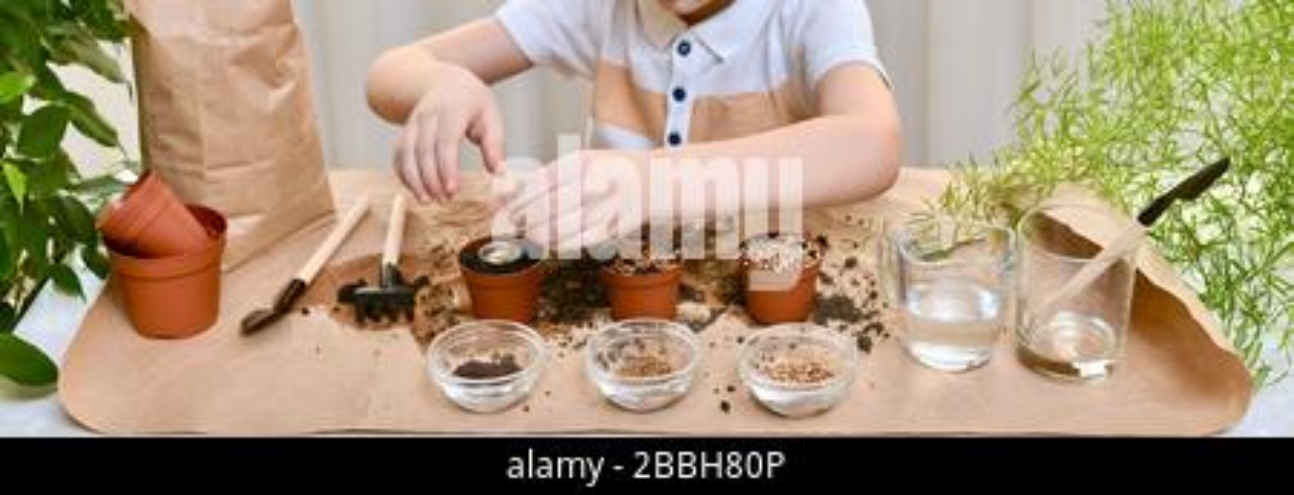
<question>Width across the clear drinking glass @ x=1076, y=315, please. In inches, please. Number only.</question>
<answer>2.8</answer>
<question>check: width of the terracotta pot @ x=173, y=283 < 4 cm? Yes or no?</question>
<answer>no</answer>
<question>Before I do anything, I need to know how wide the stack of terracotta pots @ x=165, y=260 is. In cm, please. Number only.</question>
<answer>7.8</answer>
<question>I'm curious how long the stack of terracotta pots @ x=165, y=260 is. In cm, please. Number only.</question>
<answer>11.2</answer>
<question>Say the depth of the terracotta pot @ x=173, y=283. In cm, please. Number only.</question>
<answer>146.9</answer>
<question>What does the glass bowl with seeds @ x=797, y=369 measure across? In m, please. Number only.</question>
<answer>0.074</answer>
